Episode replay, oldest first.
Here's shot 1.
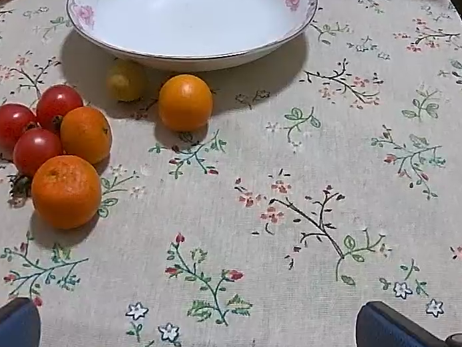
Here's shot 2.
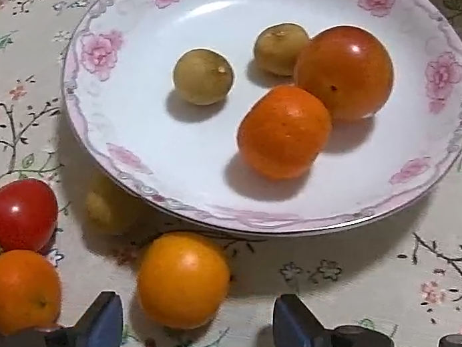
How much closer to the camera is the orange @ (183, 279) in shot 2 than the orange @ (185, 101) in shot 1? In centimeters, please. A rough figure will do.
12 centimetres

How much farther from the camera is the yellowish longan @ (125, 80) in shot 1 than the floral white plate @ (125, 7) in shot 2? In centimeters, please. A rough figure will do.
6 centimetres

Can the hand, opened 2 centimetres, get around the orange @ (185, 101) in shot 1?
no

